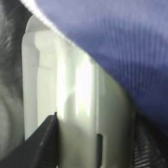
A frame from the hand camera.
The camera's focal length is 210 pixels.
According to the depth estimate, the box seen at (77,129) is 8.9 centimetres from the camera.
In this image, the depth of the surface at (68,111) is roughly 9.1 centimetres.
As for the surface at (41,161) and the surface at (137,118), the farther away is the surface at (137,118).
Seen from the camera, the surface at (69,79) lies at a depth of 8.8 centimetres.
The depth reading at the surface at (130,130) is 9.9 centimetres.
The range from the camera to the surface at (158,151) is 7.8 centimetres.
